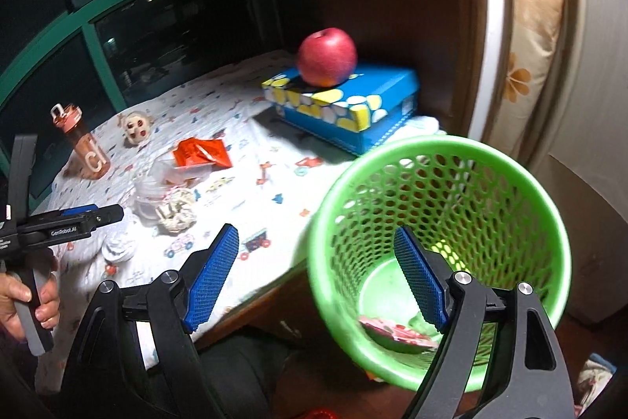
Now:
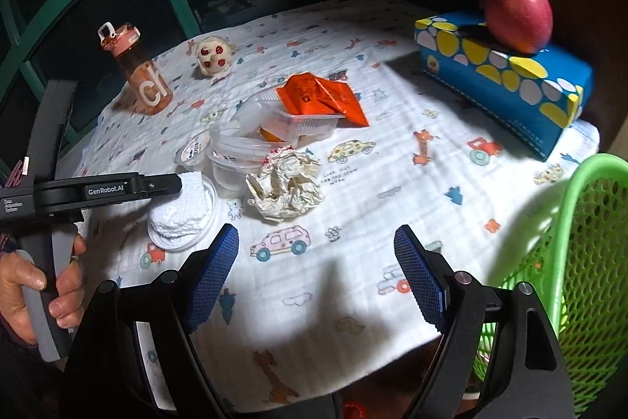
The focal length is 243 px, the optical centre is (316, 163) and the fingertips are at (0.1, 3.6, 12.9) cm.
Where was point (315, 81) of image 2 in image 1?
[194, 143]
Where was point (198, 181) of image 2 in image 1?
[131, 216]
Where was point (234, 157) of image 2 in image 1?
[149, 197]
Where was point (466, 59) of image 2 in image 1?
[291, 104]
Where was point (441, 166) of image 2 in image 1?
[272, 183]
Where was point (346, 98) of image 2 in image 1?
[219, 150]
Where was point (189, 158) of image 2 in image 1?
[125, 203]
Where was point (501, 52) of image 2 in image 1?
[308, 92]
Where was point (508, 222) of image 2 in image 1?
[316, 208]
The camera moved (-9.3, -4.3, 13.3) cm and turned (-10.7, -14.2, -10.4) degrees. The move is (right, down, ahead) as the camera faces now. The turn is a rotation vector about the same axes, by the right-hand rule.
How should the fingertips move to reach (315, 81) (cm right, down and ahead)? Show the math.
Same point in image 1: (194, 143)
Lens distortion: too large to triangulate
Depth ≈ 25.0 cm
Right of the camera ≈ 0.0 cm
Down from the camera ≈ -8.8 cm
Offset = (right, down, depth) - fingertips = (0.0, -8.8, 25.0) - (0.1, 3.6, 12.9) = (-0.1, -12.4, 12.1) cm
Between the fingers? no
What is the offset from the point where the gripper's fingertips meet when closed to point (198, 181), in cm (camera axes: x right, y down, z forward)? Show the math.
Same point in image 1: (131, 216)
Lens distortion: too large to triangulate
Depth ≈ 22.9 cm
Right of the camera ≈ -12.1 cm
Down from the camera ≈ 1.8 cm
Offset = (right, down, depth) - fingertips = (-12.1, 1.8, 22.9) - (0.1, 3.6, 12.9) = (-12.2, -1.8, 10.0) cm
Between the fingers? no
